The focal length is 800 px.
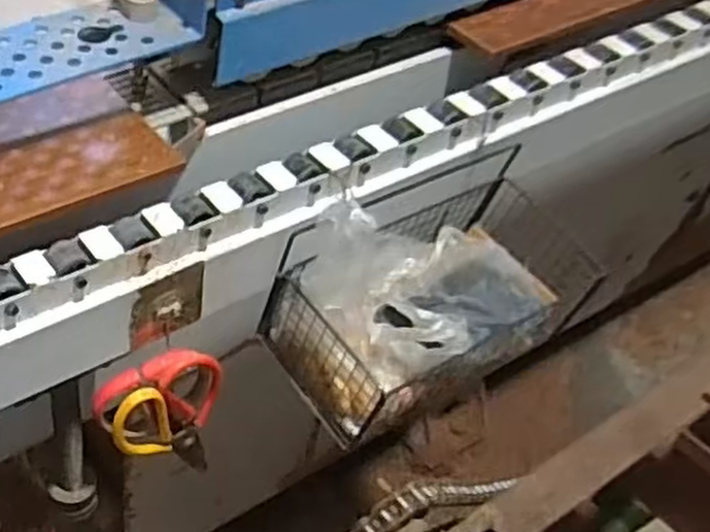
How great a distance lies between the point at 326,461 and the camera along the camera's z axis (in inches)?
51.60

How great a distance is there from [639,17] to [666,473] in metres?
0.45

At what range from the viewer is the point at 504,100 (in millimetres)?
761

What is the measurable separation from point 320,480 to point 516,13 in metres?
0.91

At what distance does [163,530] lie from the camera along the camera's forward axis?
116.4 cm

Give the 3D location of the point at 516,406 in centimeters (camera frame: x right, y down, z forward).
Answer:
(32.3, 30.3, 176.3)

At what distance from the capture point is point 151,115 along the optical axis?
643 mm

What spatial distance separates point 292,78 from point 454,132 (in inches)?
5.66

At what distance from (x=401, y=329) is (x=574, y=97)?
0.980ft

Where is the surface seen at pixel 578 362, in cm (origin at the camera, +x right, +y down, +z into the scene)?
(48.3, 23.1, 194.7)

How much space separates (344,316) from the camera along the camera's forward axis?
62.7 cm

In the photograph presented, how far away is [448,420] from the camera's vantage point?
1616mm

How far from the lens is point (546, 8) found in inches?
33.62

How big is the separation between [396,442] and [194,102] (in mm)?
1042

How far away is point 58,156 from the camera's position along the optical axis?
0.59 m

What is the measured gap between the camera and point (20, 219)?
1.663ft

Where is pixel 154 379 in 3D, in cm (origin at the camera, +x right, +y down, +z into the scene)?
(-15.5, 8.8, 59.8)

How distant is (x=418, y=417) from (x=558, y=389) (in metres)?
0.44
